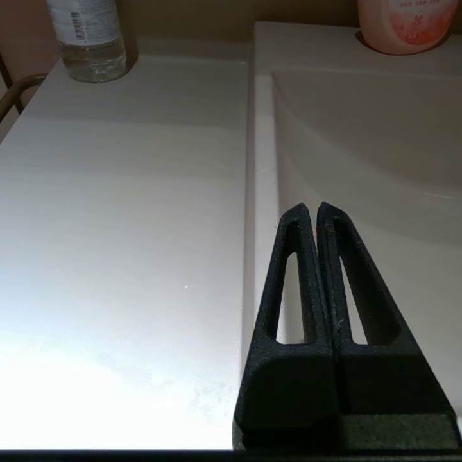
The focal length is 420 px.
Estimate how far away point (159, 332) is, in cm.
26.8
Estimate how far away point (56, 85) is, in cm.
44.9
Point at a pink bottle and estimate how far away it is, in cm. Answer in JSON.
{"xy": [405, 24], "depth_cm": 40.1}
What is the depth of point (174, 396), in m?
0.240
